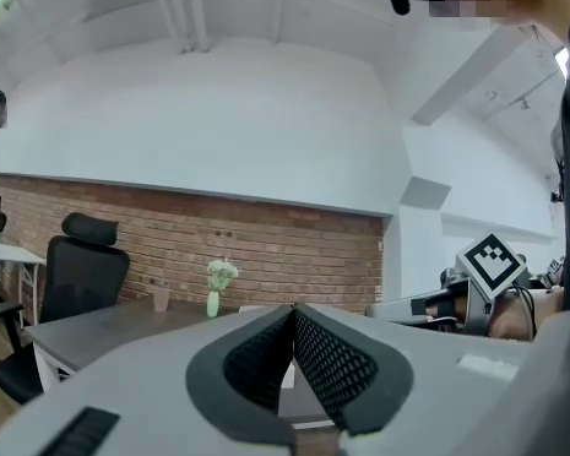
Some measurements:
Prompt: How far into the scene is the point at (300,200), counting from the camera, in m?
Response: 1.099 metres

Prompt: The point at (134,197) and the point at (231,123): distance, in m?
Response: 0.863 metres

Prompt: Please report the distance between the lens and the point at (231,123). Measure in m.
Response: 1.130 metres

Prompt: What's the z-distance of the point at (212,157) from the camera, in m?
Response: 1.079 metres

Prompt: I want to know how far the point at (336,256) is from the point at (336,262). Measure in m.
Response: 0.041 metres

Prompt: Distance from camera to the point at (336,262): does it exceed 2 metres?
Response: no

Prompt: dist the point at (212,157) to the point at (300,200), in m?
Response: 0.617 metres

